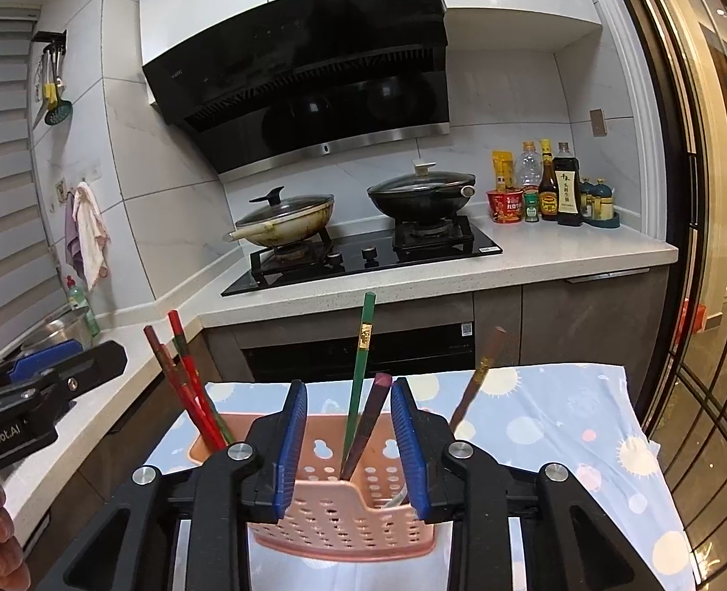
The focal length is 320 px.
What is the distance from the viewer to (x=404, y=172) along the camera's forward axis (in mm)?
1140

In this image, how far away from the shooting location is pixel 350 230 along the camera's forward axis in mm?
1237

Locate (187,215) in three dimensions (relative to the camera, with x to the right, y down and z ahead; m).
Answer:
(-0.589, -0.276, 0.959)

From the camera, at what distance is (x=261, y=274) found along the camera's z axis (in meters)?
0.936

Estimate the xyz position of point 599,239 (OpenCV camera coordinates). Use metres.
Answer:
(0.660, -0.164, 0.724)

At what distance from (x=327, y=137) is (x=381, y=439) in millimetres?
1057

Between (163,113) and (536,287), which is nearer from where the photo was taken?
(536,287)

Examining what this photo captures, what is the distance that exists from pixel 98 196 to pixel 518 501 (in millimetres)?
1043

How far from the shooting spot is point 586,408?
33.1cm

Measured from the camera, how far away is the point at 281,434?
85mm

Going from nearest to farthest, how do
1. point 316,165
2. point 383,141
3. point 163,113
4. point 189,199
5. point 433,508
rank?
point 433,508, point 163,113, point 189,199, point 383,141, point 316,165

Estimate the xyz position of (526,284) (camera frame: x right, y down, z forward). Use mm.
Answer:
(364, -28, 665)

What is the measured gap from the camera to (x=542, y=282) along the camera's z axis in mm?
660

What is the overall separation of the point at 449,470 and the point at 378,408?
0.064 metres

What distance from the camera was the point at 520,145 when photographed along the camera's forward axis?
1049mm

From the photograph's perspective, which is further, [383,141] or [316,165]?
[316,165]

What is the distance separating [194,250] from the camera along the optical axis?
98.3 centimetres

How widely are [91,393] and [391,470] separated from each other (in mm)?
616

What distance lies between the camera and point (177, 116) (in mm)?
799

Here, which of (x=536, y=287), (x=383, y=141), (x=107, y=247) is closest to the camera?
(x=536, y=287)

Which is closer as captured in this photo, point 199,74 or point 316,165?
point 199,74

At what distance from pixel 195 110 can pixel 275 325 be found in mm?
727

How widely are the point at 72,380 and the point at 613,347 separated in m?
1.038
